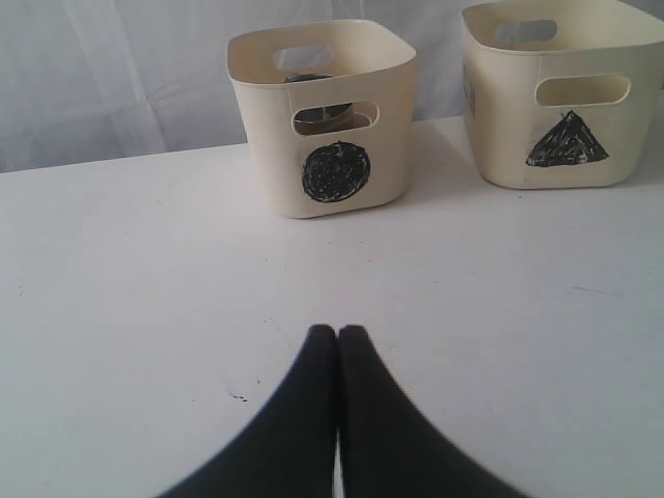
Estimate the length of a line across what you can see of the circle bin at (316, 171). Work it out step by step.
True size ≈ 15.8 cm
Opposite edges: (246, 129), (412, 105)
Size in pixels = √((412 − 246)² + (129 − 105)²) = 168 px
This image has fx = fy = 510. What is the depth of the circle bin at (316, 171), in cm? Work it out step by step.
Depth = focal length × true size ÷ size in pixels = 510 × 15.8 ÷ 168 = 48.0 cm
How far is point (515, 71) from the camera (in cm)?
45.0
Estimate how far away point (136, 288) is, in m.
0.452
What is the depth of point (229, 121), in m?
0.769
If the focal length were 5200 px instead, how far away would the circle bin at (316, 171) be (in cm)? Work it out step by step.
Depth = focal length × true size ÷ size in pixels = 5200 × 15.8 ÷ 168 = 489.0 cm
